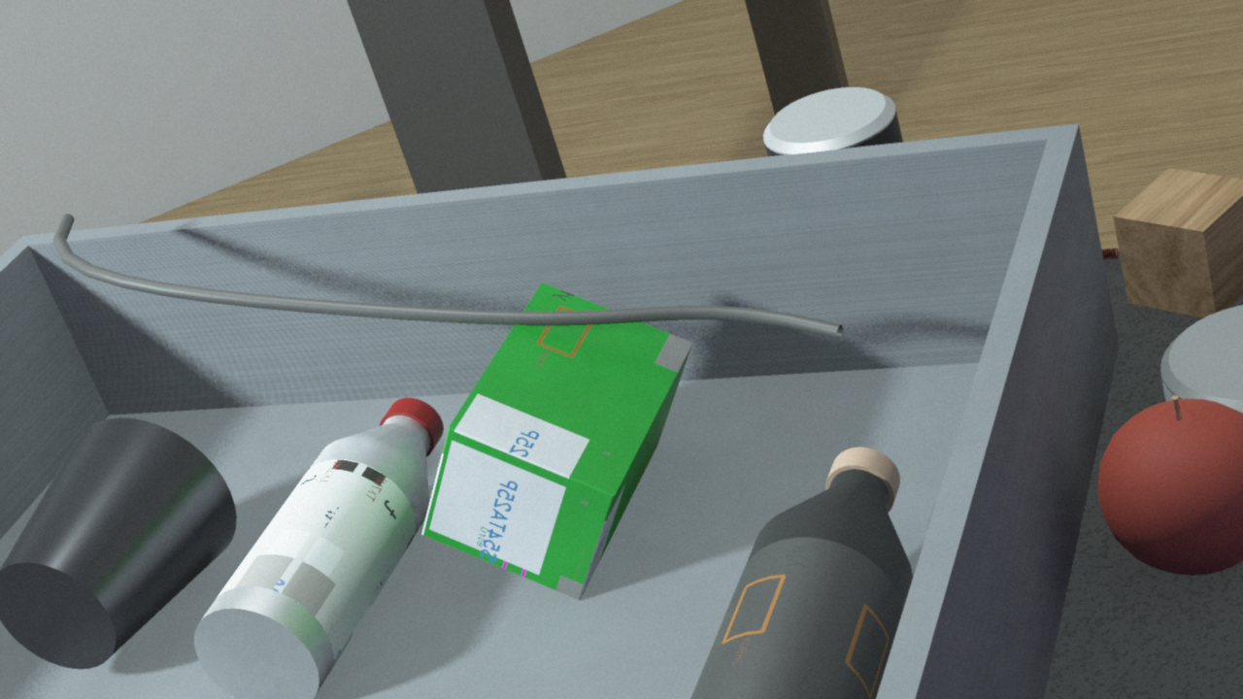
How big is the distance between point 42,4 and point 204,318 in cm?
284.3

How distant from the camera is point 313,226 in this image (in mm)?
1071

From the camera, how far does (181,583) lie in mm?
973

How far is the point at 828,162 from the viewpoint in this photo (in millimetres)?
953

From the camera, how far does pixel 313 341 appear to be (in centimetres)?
111.6

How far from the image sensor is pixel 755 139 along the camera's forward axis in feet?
11.621

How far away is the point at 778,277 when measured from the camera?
0.997m

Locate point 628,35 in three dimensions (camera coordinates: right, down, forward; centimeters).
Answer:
(1.5, -64.0, 413.7)

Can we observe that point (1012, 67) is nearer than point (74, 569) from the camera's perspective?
No

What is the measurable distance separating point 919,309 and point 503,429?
0.738 feet

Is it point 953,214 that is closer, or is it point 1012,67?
point 953,214

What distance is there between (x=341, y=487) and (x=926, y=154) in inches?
12.23

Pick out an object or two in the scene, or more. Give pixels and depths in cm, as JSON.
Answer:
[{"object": "bottle", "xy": [818, 594], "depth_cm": 76.4}]

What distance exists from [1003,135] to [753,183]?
12.2 centimetres

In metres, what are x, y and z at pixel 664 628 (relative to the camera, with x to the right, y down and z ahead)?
(0.019, 0.121, 0.878)

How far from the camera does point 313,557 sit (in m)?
0.902

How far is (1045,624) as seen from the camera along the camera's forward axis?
0.790 metres
